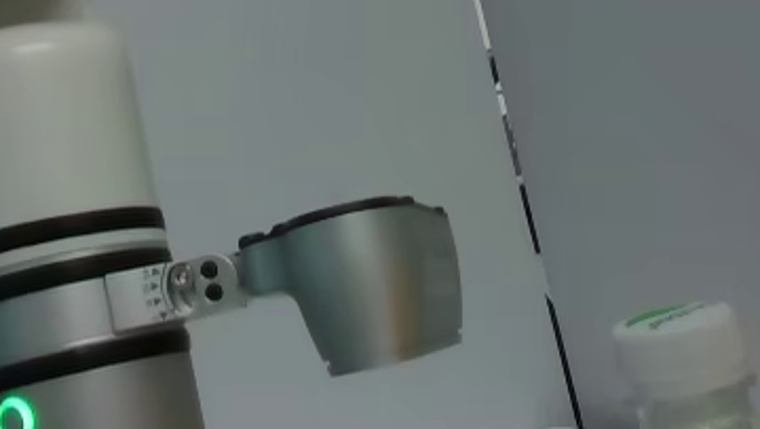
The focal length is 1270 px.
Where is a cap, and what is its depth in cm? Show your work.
Position in the image: (676, 349)
Endpoints: (623, 365), (742, 335)
Size in the image = √((742 − 623)² + (365 − 335)²) = 123 px
Actual size ≈ 3.0 cm
Depth = focal length × actual size / size in the image = 1270 × 3.0 / 123 = 31.0 cm
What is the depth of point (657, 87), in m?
0.753
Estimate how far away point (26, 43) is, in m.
0.367
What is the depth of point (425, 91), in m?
0.906
